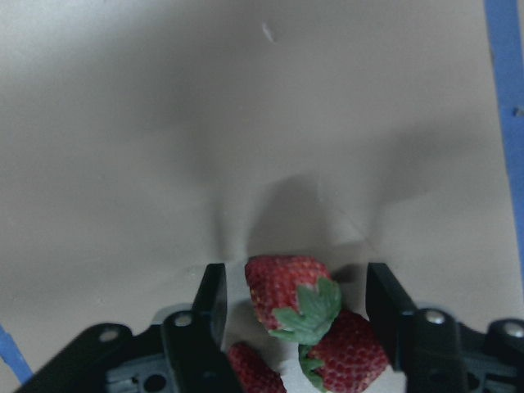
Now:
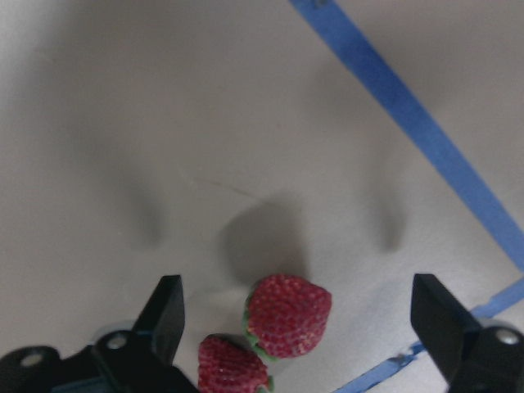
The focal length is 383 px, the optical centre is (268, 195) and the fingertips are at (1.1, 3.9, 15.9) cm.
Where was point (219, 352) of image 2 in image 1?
[246, 360]
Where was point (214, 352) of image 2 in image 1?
[242, 359]
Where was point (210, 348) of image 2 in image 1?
[239, 354]
